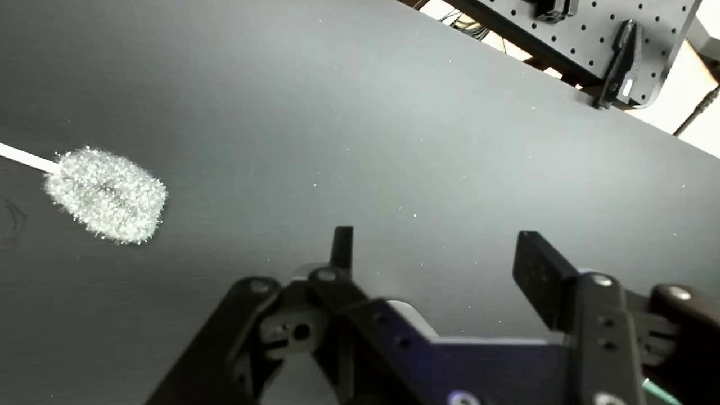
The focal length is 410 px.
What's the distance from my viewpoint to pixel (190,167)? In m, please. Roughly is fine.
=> Approximately 0.42 m.
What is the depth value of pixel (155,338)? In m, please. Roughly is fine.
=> Approximately 0.43 m.
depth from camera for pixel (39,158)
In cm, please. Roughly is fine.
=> Approximately 39 cm.
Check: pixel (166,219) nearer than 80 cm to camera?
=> Yep.
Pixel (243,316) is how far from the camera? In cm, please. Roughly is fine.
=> Approximately 10 cm.
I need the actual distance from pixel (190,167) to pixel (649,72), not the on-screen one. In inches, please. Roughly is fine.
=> Approximately 22 in.
